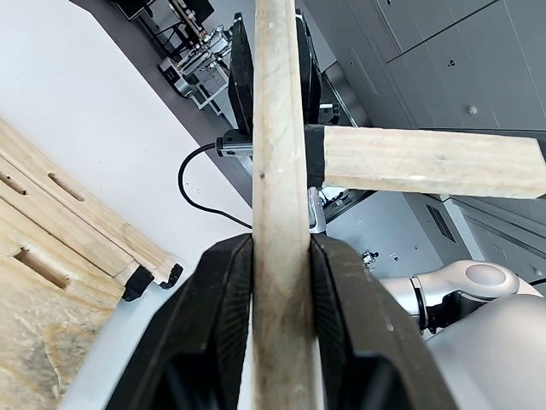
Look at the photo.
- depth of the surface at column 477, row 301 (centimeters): 28.3
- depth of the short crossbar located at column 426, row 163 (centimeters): 11.8
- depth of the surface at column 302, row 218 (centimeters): 9.0
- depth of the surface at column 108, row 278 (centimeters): 20.4
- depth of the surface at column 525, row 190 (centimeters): 11.9
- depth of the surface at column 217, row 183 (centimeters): 62.6
